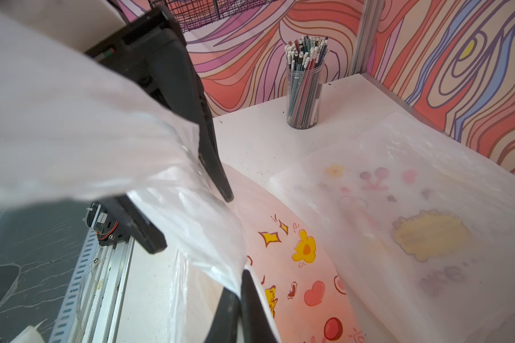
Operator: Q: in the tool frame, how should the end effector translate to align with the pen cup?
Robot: Right by 6 inches / up by 3 inches
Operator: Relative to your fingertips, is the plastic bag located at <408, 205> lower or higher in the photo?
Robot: Higher
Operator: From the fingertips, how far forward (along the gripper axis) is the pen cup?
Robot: 16 inches
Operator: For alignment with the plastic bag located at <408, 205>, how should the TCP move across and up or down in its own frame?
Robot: Right by 12 inches / down by 5 inches
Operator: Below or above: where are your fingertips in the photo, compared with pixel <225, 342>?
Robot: Above
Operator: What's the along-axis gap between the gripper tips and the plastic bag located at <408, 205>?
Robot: 9 inches
